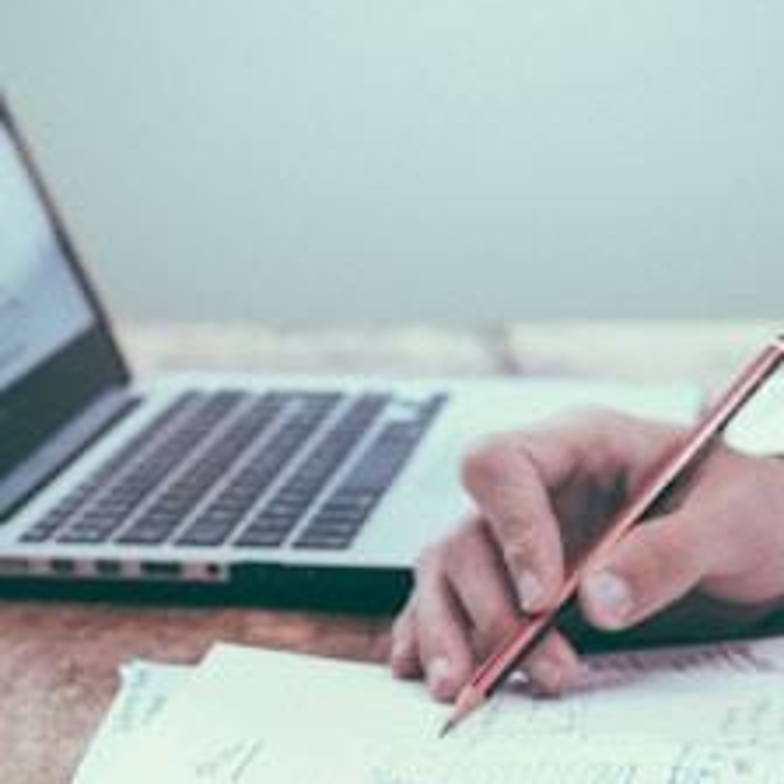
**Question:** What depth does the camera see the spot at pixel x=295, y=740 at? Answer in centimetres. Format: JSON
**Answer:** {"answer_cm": 73.4}

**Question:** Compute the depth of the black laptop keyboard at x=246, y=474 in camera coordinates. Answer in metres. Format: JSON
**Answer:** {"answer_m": 0.918}

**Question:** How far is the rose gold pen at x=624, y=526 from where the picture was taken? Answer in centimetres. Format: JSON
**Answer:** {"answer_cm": 77.3}

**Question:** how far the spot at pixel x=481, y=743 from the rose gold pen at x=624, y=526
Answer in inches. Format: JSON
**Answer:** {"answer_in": 3.2}

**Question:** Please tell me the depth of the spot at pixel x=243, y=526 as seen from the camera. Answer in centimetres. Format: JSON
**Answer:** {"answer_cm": 87.0}

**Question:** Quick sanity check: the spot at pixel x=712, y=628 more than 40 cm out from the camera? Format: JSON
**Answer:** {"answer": true}

